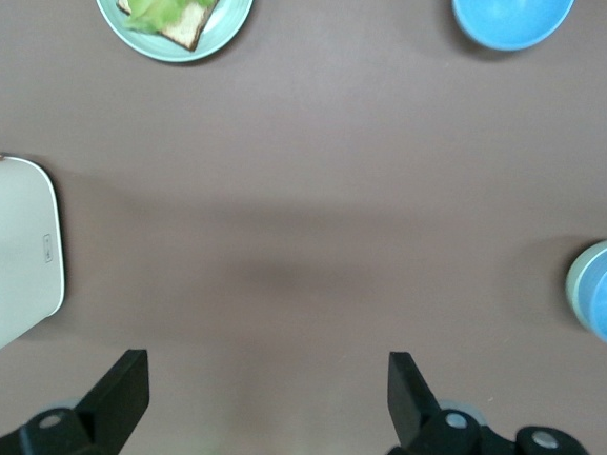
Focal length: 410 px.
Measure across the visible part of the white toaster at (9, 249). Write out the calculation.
True size ~ 23.2 cm
Opposite edges: (9, 157), (9, 341)
Apparent size = 341 - 157 = 184 px
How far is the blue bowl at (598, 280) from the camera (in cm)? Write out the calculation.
True size ~ 11.7 cm
Opposite edges: (597, 243), (597, 336)
Apparent size = 336 - 243 = 93 px
Distance = focal length * true size / apparent size = 410 * 11.7 / 93 = 51.6 cm
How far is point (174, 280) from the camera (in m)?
0.58
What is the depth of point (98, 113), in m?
0.54
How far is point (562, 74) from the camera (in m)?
0.51
